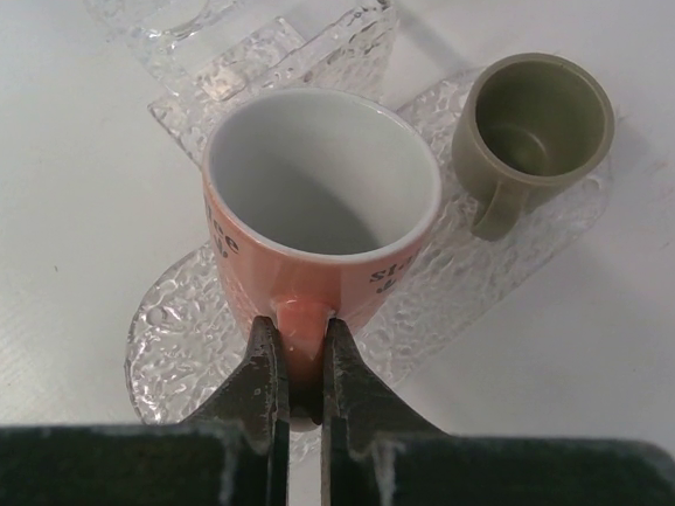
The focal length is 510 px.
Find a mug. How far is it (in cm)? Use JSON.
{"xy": [531, 140], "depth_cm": 26.6}
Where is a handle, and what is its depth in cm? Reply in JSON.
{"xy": [498, 214], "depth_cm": 22.3}
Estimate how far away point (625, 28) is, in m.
0.302
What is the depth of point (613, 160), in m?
0.278
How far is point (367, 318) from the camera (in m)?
0.151
